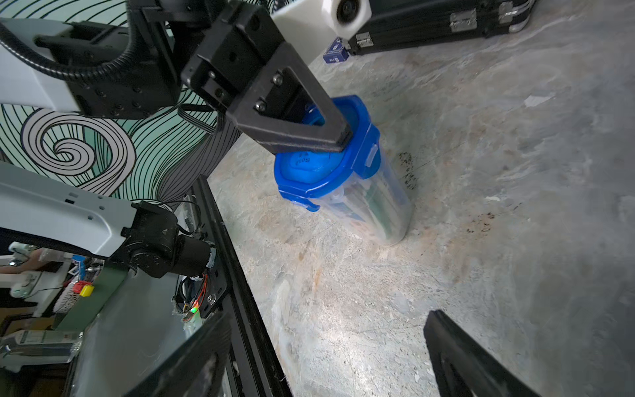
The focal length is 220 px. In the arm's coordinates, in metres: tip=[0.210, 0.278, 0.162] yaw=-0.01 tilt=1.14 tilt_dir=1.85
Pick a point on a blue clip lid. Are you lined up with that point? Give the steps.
Blue clip lid: pixel (309, 174)
Where the gripper would land if lowered vertically: (413, 342)
Gap right in the image ≈ -0.019 m
Gap up in the image ≈ 0.091 m
Image right, in the arm's axes = (cos(yaw), sin(yaw)) = (cos(-0.01), sin(-0.01)) = (1.000, -0.010)
Image up, in the arm's axes = (-sin(yaw), cos(yaw)) = (0.010, 1.000)
Move = gap right × image right + gap up × image up = -0.019 × (1.000, -0.010) + 0.091 × (0.010, 1.000) = (-0.018, 0.091) m
New position = tip + move = (0.210, 0.278) + (-0.018, 0.091) = (0.192, 0.369) m
Length of the move = √((-0.018)² + 0.091²) = 0.093 m
Lined up (within 0.02 m)? 0.093 ≥ 0.02, so no
